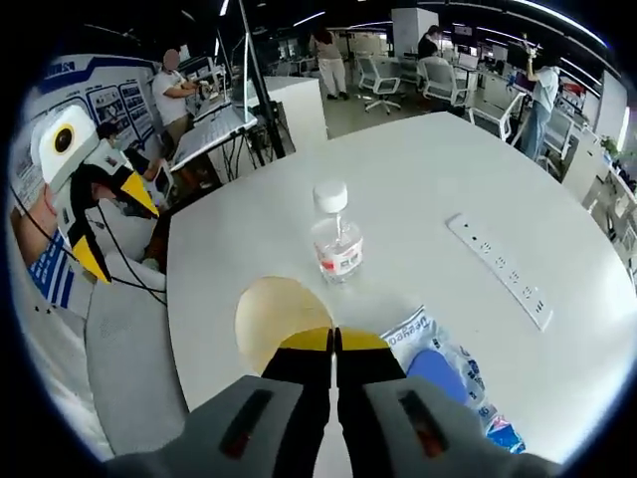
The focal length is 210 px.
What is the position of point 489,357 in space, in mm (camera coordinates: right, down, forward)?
(232, 184, 200)

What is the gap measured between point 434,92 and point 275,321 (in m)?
3.081

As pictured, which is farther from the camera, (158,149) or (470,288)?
(158,149)

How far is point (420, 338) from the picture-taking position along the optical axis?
0.236 metres

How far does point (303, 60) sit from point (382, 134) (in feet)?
16.151

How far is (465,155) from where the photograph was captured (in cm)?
51.6

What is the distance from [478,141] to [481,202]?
0.371 m

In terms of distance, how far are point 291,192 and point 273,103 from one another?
35.6 cm

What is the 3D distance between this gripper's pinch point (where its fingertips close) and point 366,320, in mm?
170

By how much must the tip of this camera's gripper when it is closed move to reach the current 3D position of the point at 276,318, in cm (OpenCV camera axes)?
(-4.6, -0.1, -0.6)

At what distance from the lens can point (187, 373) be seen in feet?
0.756

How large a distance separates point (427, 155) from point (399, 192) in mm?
201

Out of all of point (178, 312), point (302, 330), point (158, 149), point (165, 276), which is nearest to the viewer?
point (302, 330)

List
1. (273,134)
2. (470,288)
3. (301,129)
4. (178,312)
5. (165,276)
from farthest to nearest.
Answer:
(301,129)
(273,134)
(165,276)
(178,312)
(470,288)

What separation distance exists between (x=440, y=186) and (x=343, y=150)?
29.2 cm

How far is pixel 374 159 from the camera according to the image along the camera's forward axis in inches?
20.88

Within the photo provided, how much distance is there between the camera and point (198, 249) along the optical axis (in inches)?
16.00

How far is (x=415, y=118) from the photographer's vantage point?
72.1 cm

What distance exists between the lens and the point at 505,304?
243 mm

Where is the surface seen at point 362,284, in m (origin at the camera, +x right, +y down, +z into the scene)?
(0.049, 0.081, 0.315)

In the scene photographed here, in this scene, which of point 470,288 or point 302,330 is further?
point 470,288

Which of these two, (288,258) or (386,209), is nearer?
(288,258)

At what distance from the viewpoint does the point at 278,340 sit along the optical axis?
115 millimetres

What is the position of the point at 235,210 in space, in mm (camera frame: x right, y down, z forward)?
(-231, -51, 472)

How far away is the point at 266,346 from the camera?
11.3 cm

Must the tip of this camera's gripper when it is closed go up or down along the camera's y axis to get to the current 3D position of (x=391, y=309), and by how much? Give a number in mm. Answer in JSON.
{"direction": "down", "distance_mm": 57}

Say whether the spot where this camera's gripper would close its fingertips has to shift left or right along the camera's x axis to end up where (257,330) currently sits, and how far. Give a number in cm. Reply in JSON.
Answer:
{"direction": "left", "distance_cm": 5.8}
